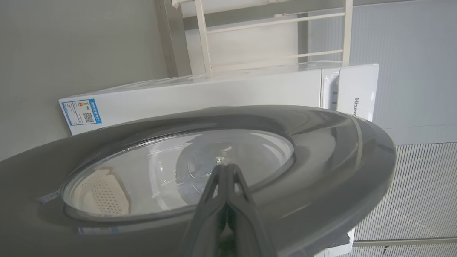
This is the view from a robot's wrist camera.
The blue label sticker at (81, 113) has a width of 6.9 cm.
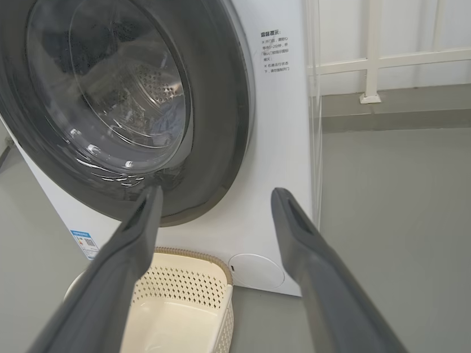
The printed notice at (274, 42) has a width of 2.9 cm.
